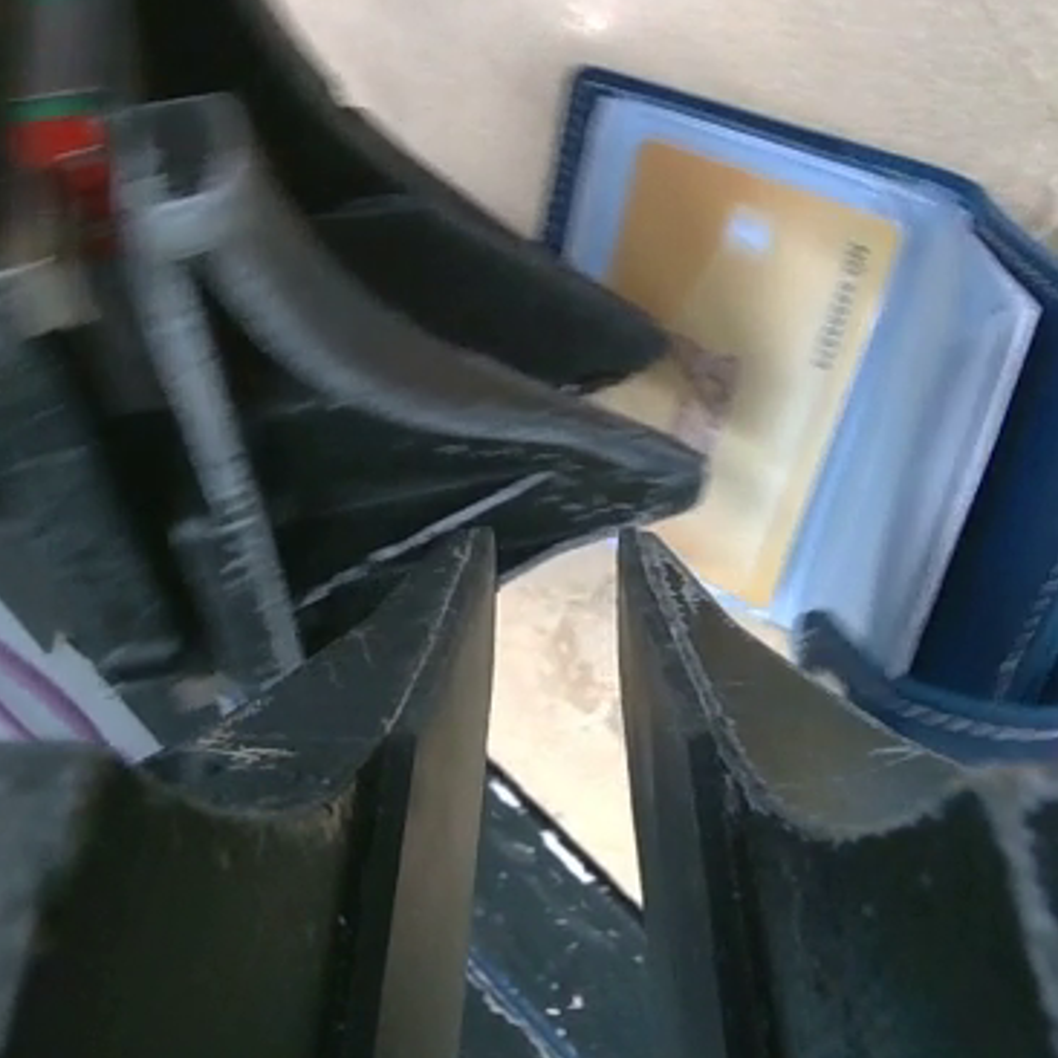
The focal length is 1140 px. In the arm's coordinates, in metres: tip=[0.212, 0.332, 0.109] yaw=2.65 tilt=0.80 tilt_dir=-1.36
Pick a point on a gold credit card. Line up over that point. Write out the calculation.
Gold credit card: at (764, 276)
Where the gripper would land: (817, 392)
Gap right in the picture ≈ -0.012 m
Gap up in the picture ≈ 0.022 m
Picture right, in the arm's axes = (cos(yaw), sin(yaw)) = (cos(2.65), sin(2.65)) = (-0.882, 0.472)
Picture up, in the arm's axes = (-sin(yaw), cos(yaw)) = (-0.472, -0.882)
Move = gap right × picture right + gap up × picture up = -0.012 × (-0.882, 0.472) + 0.022 × (-0.472, -0.882) = (0.000, -0.025) m
Target = tip + move = (0.212, 0.332) + (0.000, -0.025) = (0.212, 0.307) m
Distance to move = √(0.000² + (-0.025)²) = 0.025 m
Lined up already (within 0.02 m)? 0.025 ≥ 0.02, so no
